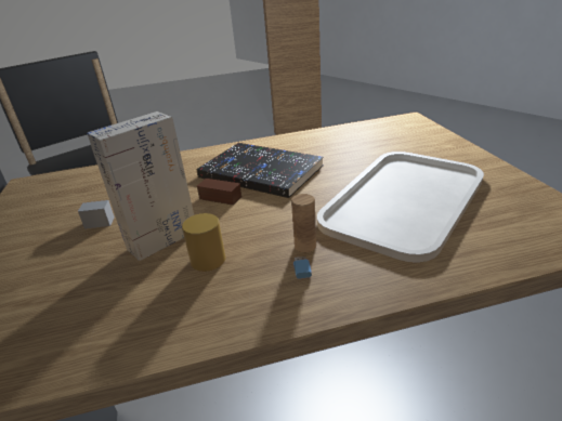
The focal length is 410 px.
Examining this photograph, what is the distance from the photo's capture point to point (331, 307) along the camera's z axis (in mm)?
447

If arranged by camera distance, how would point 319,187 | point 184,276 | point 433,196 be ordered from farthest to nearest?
point 319,187 → point 433,196 → point 184,276

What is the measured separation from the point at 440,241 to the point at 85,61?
1740 millimetres

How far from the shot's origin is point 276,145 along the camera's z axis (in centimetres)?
84.8

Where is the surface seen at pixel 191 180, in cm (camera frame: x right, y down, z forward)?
(-16.4, -5.5, 74.0)

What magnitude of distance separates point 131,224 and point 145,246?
0.041 meters

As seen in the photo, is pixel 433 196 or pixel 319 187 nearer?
pixel 433 196

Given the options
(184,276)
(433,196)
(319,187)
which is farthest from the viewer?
(319,187)

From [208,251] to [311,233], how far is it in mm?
131

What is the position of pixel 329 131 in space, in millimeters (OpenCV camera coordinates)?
(107, -174, 893)

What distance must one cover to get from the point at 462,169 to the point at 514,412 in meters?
0.853

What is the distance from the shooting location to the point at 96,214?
614mm

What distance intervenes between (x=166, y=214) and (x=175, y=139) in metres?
0.104

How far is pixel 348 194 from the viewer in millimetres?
644

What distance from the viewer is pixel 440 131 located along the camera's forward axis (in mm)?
847

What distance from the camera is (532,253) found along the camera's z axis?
1.638ft

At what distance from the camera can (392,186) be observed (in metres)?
0.659

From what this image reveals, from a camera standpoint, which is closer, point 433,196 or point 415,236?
point 415,236

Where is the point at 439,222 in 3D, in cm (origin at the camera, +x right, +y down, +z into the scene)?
(21.9, 1.7, 56.5)

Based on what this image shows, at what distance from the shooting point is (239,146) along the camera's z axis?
0.813m

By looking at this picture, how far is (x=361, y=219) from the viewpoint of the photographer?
1.922ft

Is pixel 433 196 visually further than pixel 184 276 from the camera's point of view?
Yes

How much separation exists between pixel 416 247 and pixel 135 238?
36.2 centimetres
